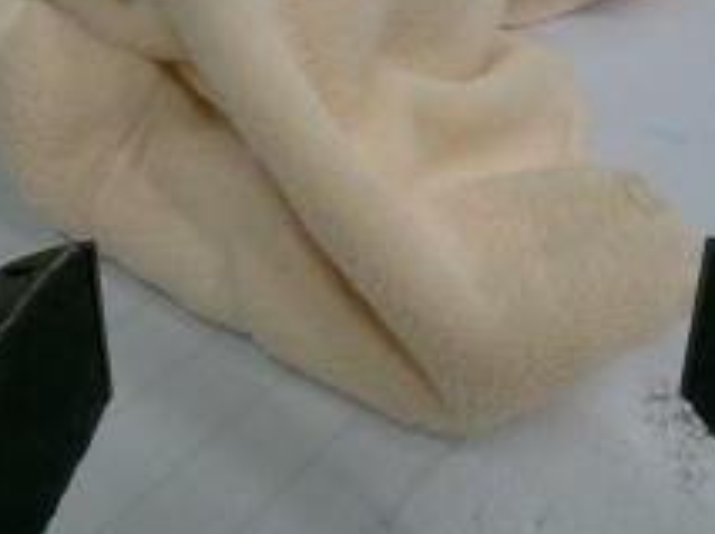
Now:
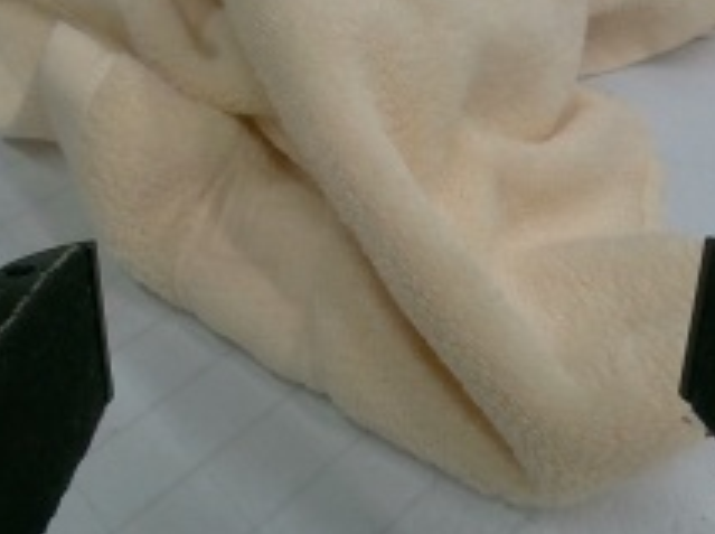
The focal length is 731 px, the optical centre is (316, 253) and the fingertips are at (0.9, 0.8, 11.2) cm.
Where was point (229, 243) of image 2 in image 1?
[151, 188]
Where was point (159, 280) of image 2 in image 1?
[78, 226]
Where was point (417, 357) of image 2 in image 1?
[338, 291]
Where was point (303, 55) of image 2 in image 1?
out of view
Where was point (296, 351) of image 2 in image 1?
[217, 291]
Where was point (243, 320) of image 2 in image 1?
[165, 264]
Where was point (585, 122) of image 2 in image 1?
[510, 65]
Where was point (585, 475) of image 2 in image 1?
[499, 395]
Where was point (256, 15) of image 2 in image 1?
out of view
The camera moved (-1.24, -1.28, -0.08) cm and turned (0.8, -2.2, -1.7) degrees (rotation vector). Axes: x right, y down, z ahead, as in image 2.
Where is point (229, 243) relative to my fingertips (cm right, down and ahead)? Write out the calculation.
In image 1: (151, 188)
Lens distortion: small
Corrected for the turn = (151, 188) rotated by (-0.8, 2.2, 1.7) degrees = (182, 194)
Parallax in y = 194 - 243 = -49 px
Pixels from centre = 194 - 253 = -59 px
Depth = (focal length * move down - pixels from centre * move ahead) / parallax = (731 * (-1.28) - (-59) * (-0.08)) / (-49) = (-935.68 - 4.72) / (-49) = -940.4 / (-49) = 19.2 cm
Right of the camera = (x - centre x) * depth / focal length = (229 - 316) * 19.2 / 731 = -2.3 cm
Down from the camera = (y - centre y) * depth / focal length = (243 - 253) * 19.2 / 731 = -0.3 cm
From the fingertips = (right, down, depth) - fingertips = (-2.3, -0.3, 19.2) - (0.9, 0.8, 11.2) = (-3.2, -1.1, 8.0) cm
Is that point where the fingertips would close? no
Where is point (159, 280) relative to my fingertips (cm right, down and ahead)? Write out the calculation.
In image 1: (78, 226)
Lens distortion: small
Corrected for the turn = (78, 226) rotated by (-0.8, 2.2, 1.7) degrees = (110, 230)
Parallax in y = 230 - 280 = -50 px
Pixels from centre = 230 - 253 = -23 px
Depth = (focal length * move down - pixels from centre * move ahead) / parallax = (731 * (-1.28) - (-23) * (-0.08)) / (-50) = (-935.68 - 1.84) / (-50) = -937.52 / (-50) = 18.8 cm
Right of the camera = (x - centre x) * depth / focal length = (159 - 316) * 18.8 / 731 = -4.0 cm
Down from the camera = (y - centre y) * depth / focal length = (280 - 253) * 18.8 / 731 = 0.7 cm
From the fingertips = (right, down, depth) - fingertips = (-4.0, 0.7, 18.8) - (0.9, 0.8, 11.2) = (-4.9, -0.1, 7.6) cm
Is that point where the fingertips would close? no
